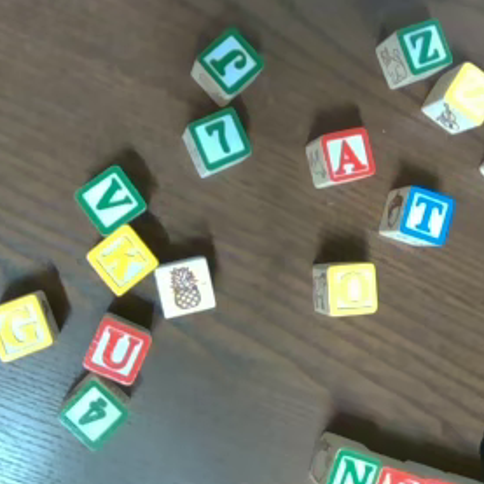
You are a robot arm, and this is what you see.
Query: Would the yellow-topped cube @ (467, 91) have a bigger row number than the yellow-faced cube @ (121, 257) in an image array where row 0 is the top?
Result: no
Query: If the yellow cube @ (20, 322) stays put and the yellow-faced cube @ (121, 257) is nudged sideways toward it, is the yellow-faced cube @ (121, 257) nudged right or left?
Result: left
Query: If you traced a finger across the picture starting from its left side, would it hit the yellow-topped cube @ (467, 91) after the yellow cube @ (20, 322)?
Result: yes
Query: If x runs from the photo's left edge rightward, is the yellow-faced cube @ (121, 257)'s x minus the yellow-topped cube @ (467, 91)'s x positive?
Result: no
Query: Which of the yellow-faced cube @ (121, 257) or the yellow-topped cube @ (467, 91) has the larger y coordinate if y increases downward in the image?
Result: the yellow-faced cube
